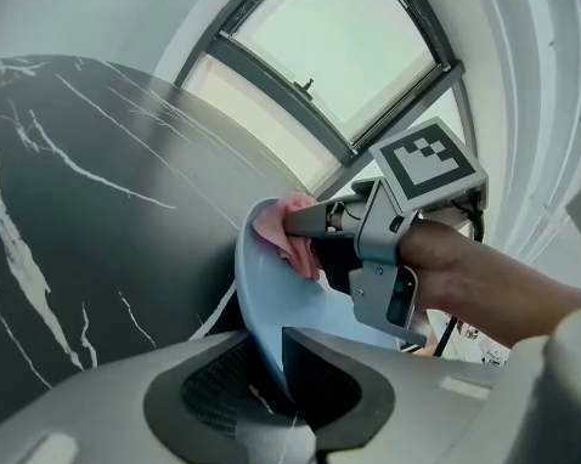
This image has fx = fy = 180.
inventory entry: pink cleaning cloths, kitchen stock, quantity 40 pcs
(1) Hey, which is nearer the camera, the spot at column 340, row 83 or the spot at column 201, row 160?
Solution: spot at column 201, row 160
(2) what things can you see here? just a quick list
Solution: plate, pink cloth, grippers, marker tag, hand, dark marbled surface, window
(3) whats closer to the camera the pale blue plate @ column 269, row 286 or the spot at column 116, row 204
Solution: spot at column 116, row 204
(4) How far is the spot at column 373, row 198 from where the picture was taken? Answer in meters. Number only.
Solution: 0.130
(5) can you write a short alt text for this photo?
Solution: a pale blue plate is held in one gripper while a hand-held gripper wipes it with a pink cloth.
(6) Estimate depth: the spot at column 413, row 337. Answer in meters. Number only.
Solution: 0.109
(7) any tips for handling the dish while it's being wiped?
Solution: keep a steady grip on its rim and wipe gently so it doesn't slip or tip.
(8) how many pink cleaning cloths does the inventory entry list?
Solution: the entry lists 40 pcs of pink cleaning cloths.
